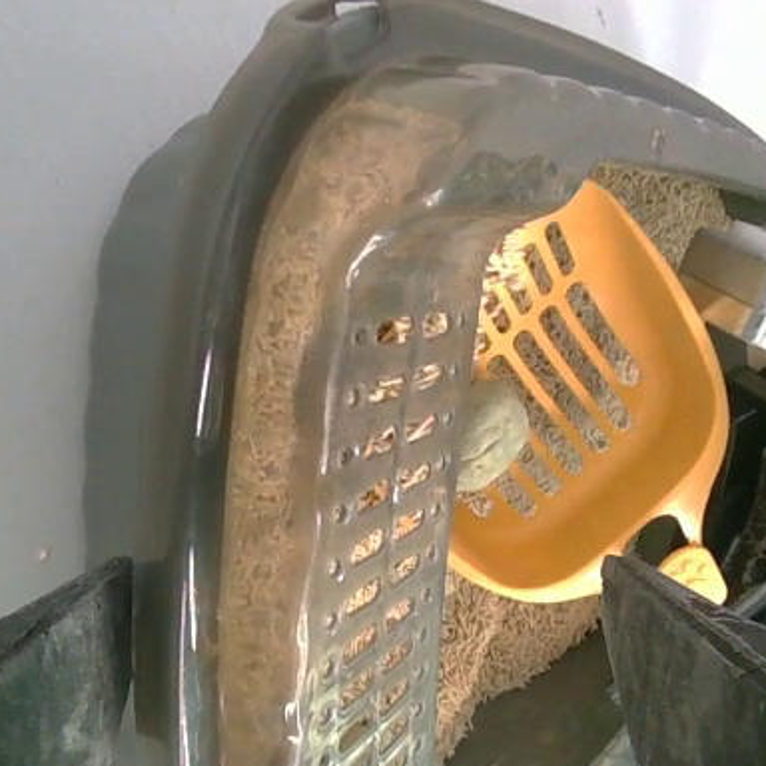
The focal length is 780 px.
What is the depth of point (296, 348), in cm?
12.4
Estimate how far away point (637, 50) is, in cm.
33.9
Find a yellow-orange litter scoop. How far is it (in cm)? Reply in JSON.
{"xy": [595, 332], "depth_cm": 23.5}
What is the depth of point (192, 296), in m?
0.120
